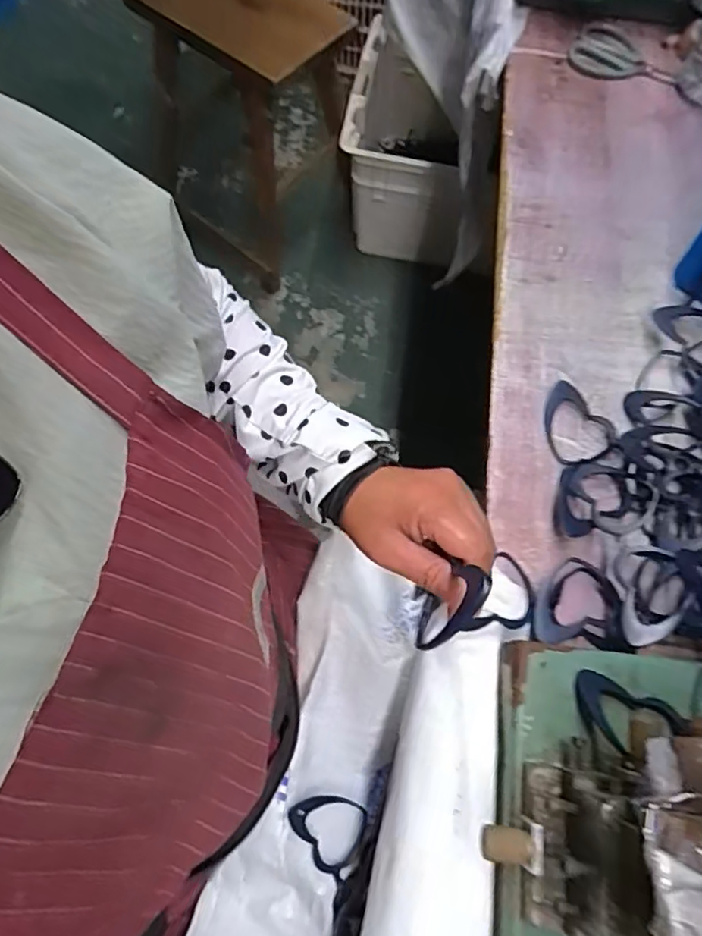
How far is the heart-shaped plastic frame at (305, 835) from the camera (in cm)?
50.2
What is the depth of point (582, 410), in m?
0.518
